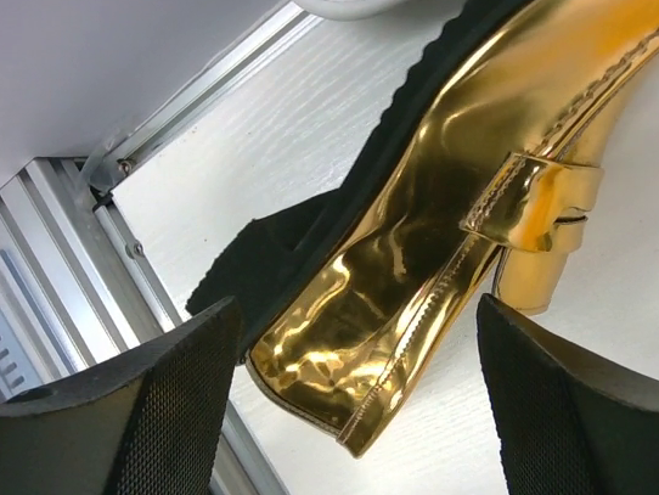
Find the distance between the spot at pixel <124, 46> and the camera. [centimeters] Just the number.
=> 25.1
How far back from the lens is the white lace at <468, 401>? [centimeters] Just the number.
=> no white lace in view
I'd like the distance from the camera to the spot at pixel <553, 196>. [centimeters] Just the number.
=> 14.2
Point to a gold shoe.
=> <449, 232>
